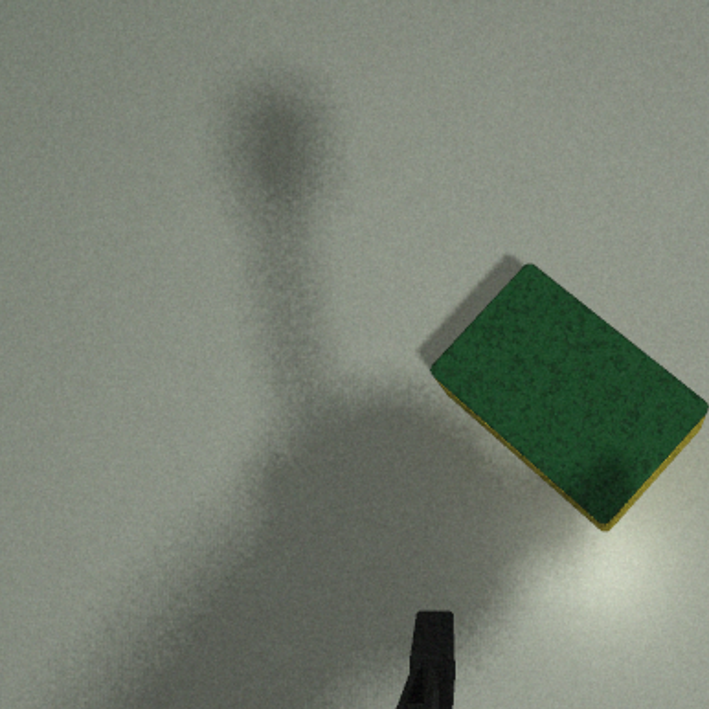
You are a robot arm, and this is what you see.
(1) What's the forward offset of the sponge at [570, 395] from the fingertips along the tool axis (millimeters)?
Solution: About 130 mm
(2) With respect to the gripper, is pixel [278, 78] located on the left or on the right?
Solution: Left
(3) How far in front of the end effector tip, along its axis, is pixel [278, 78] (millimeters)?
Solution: About 269 mm
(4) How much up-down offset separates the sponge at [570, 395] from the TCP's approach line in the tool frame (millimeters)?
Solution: Up 7 mm
